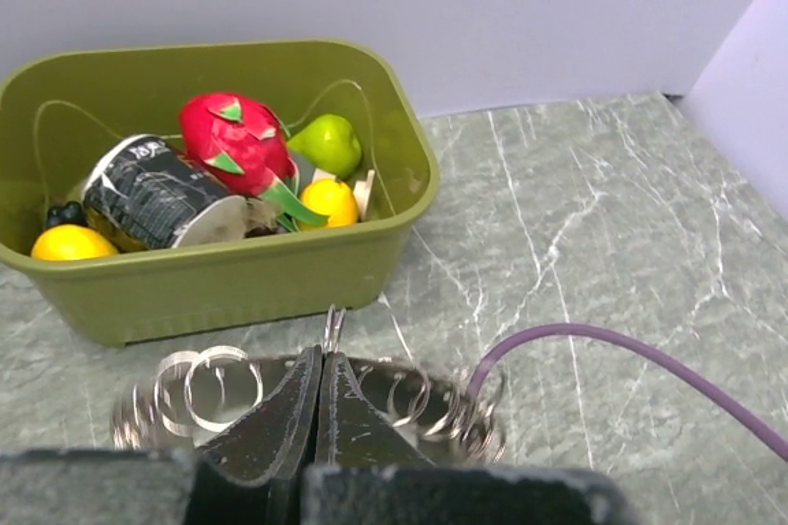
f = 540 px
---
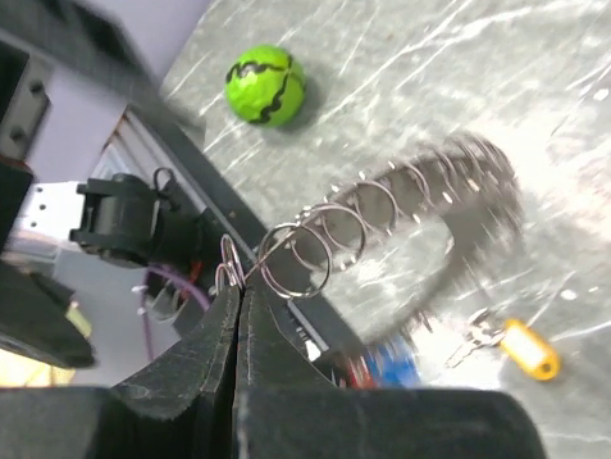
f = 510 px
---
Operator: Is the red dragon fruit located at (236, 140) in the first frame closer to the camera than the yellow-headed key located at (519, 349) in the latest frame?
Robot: No.
